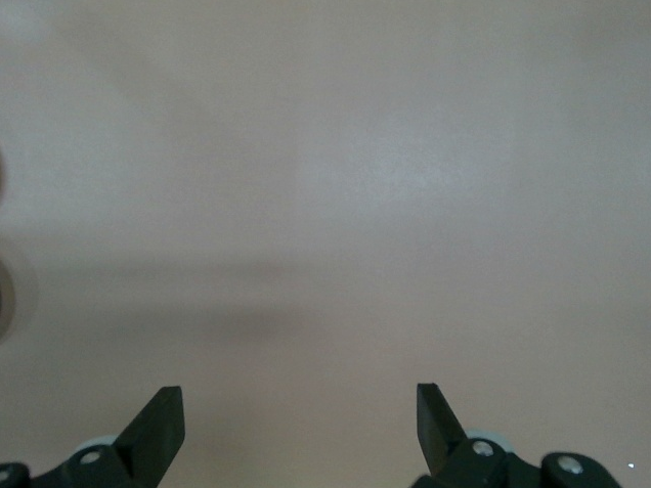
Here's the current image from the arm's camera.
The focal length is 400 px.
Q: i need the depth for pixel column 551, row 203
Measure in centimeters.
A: 60.9 centimeters
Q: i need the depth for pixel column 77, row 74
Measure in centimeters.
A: 60.3 centimeters
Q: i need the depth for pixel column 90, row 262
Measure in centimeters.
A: 63.2 centimeters
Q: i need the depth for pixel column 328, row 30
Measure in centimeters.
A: 59.1 centimeters
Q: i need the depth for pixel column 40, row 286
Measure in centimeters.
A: 63.8 centimeters
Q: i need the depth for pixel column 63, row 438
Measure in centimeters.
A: 66.2 centimeters
